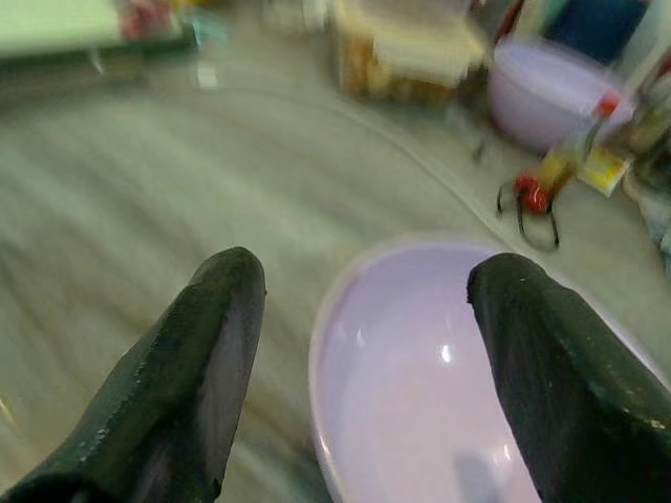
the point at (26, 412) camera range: 5.9 inches
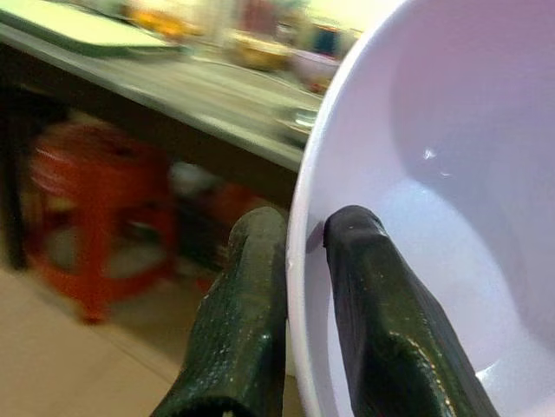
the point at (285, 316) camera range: 2.5 inches
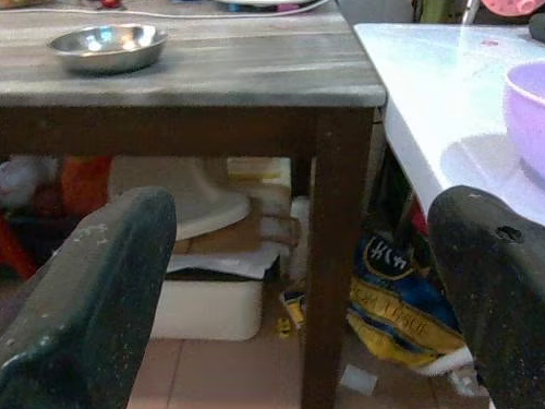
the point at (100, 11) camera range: 29.7 inches
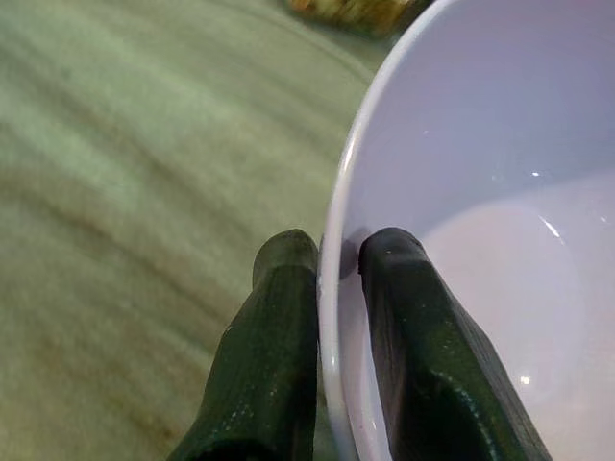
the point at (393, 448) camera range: 2.5 inches
